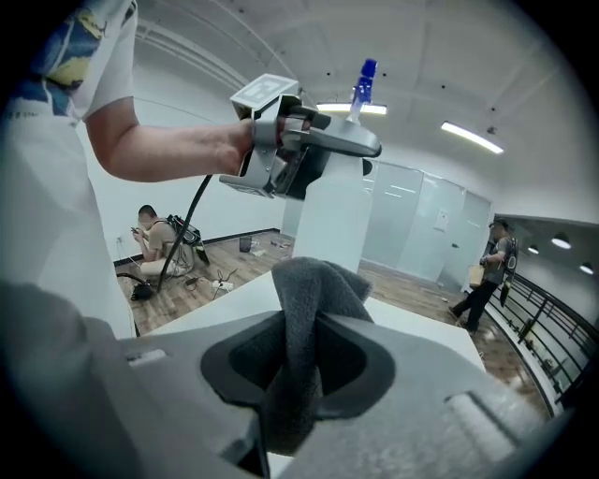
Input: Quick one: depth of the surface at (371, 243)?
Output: Depth: 3208 millimeters.
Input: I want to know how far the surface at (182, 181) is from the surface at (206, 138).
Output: The distance is about 2421 millimeters.
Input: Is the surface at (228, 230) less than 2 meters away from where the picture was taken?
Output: no
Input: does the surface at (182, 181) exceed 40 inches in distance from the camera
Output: yes
